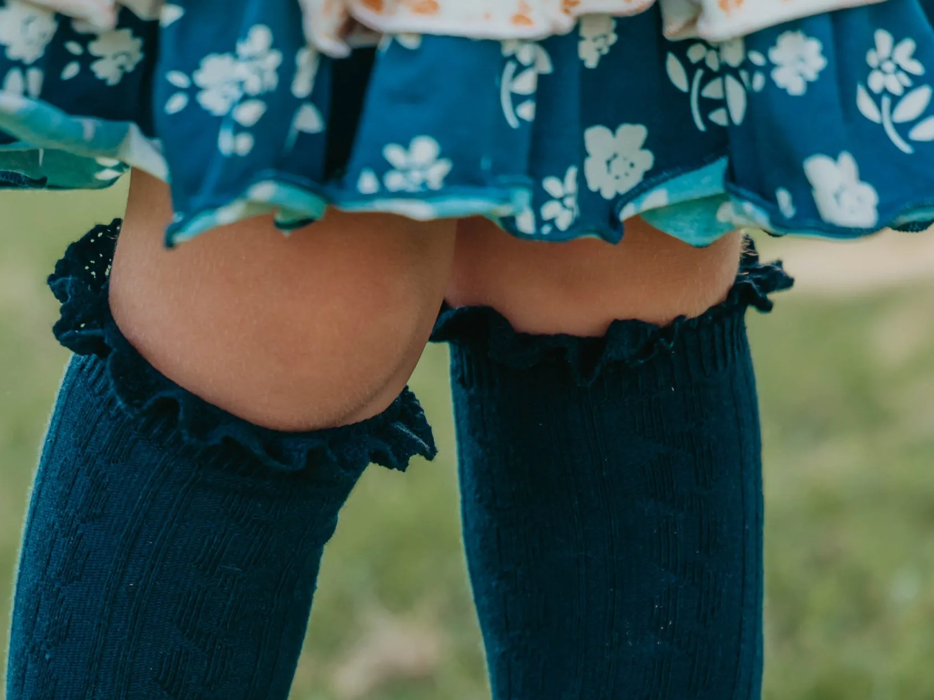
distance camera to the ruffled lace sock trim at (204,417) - 68.0 centimeters
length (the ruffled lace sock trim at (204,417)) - 9.9 centimeters
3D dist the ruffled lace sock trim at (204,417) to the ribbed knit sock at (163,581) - 4.5 centimeters
